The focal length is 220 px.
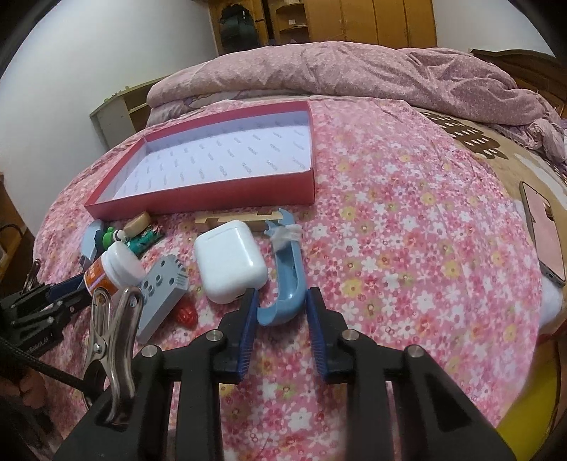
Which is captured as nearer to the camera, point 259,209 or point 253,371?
point 253,371

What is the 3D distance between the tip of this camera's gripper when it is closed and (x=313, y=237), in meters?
0.049

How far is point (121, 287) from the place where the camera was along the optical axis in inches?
4.95

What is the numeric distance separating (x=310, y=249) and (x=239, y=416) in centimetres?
11.6

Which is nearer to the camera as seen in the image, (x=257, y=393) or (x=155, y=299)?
(x=257, y=393)

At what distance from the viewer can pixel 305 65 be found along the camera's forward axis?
542 millimetres

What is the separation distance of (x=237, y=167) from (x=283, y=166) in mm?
49

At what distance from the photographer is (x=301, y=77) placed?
0.548 meters

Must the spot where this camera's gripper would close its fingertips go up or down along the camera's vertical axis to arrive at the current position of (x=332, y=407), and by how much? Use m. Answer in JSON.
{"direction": "down", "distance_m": 0.050}

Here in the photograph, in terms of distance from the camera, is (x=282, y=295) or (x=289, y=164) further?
(x=289, y=164)

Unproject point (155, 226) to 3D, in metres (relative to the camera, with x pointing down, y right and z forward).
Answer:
(-0.011, -0.117, 0.175)

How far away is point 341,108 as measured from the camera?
364mm

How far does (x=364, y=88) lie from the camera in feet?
1.587

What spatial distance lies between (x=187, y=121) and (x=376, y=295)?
0.334 m

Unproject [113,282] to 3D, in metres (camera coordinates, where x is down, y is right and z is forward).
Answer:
(0.032, -0.124, 0.121)

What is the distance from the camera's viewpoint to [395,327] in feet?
0.344

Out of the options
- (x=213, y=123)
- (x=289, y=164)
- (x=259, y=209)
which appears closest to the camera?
(x=259, y=209)

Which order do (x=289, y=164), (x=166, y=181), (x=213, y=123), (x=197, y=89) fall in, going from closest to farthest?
(x=289, y=164) → (x=166, y=181) → (x=213, y=123) → (x=197, y=89)

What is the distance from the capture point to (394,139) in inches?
8.46

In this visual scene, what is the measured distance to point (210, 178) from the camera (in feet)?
0.708

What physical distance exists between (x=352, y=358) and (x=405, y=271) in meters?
0.083

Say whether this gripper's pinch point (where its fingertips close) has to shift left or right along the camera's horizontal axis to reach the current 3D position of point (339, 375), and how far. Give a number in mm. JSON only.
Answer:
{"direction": "right", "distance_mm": 17}

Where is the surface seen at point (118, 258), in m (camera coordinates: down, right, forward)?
(0.014, -0.120, 0.125)

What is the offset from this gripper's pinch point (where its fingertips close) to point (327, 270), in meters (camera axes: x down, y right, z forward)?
(-0.016, 0.026, 0.007)

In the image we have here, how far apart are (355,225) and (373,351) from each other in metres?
0.105

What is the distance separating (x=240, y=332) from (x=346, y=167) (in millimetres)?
174

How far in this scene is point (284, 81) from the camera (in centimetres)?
56.8
